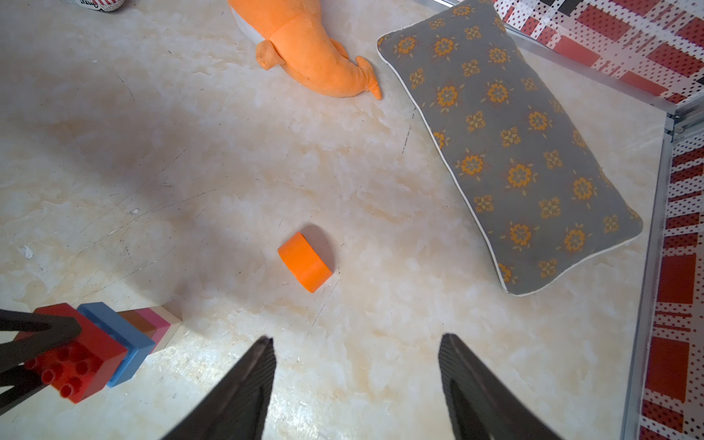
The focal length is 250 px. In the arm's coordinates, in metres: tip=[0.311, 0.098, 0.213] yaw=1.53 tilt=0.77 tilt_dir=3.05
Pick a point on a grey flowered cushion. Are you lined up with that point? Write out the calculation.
Grey flowered cushion: pixel (551, 211)
Going straight down, the gripper lands at: (345, 318)
Offset right in the picture ≈ 0.224 m
Offset up in the picture ≈ 0.109 m
Picture right, in the arm's axes = (cos(yaw), sin(yaw)) = (cos(1.53), sin(1.53)) = (0.041, 0.999)
Picture up, in the arm's axes = (-sin(yaw), cos(yaw)) = (-0.999, 0.041)
Move = offset right × picture right + offset up × picture up = 0.224 × (0.041, 0.999) + 0.109 × (-0.999, 0.041) = (-0.100, 0.228) m
Target = tip + move = (0.311, 0.098) + (-0.100, 0.228) = (0.211, 0.326) m
Length of the move = √((-0.100)² + 0.228²) = 0.249 m
Lined up (within 0.02 m)? 0.249 ≥ 0.02, so no
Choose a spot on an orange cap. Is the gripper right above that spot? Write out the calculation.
Orange cap: pixel (304, 263)
Going straight down, the gripper lands at: (345, 318)
Offset right in the picture ≈ -0.045 m
Offset up in the picture ≈ 0.053 m
Picture right, in the arm's axes = (cos(yaw), sin(yaw)) = (cos(1.53), sin(1.53)) = (0.041, 0.999)
Picture up, in the arm's axes = (-sin(yaw), cos(yaw)) = (-0.999, 0.041)
Move = offset right × picture right + offset up × picture up = -0.045 × (0.041, 0.999) + 0.053 × (-0.999, 0.041) = (-0.055, -0.043) m
Target = tip + move = (0.311, 0.098) + (-0.055, -0.043) = (0.256, 0.055) m
Length of the move = √((-0.055)² + (-0.043)²) = 0.070 m
Lined up (within 0.02 m)? 0.070 ≥ 0.02, so no
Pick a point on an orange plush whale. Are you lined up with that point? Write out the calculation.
Orange plush whale: pixel (282, 25)
Going straight down, the gripper lands at: (345, 318)
Offset right in the picture ≈ -0.085 m
Offset up in the picture ≈ 0.312 m
Picture right, in the arm's axes = (cos(yaw), sin(yaw)) = (cos(1.53), sin(1.53)) = (0.041, 0.999)
Picture up, in the arm's axes = (-sin(yaw), cos(yaw)) = (-0.999, 0.041)
Move = offset right × picture right + offset up × picture up = -0.085 × (0.041, 0.999) + 0.312 × (-0.999, 0.041) = (-0.315, -0.072) m
Target = tip + move = (0.311, 0.098) + (-0.315, -0.072) = (-0.004, 0.026) m
Length of the move = √((-0.315)² + (-0.072)²) = 0.323 m
Lined up (within 0.02 m)? 0.323 ≥ 0.02, so no
